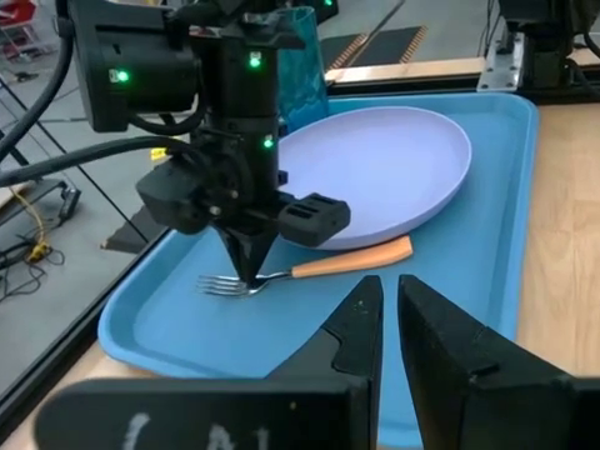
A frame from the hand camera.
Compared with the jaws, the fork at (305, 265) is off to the left.
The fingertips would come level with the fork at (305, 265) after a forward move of 0.246 metres.
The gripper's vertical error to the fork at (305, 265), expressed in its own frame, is 0.105 metres down.
